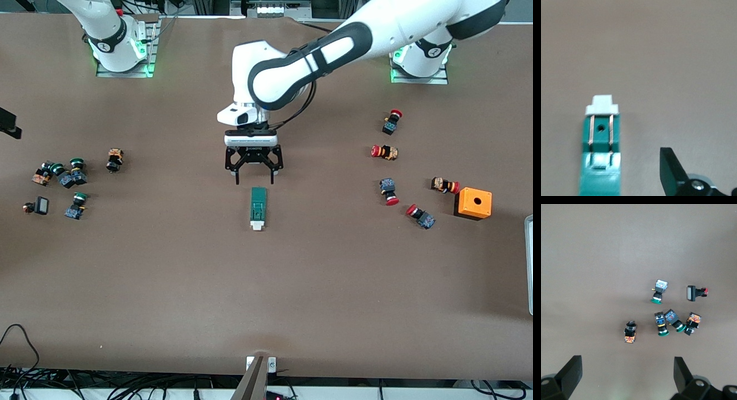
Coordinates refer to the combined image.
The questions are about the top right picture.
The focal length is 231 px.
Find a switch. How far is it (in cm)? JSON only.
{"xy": [600, 158], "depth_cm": 25.0}
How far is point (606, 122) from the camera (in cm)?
26.0
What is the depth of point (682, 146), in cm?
28.7
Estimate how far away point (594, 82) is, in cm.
34.7
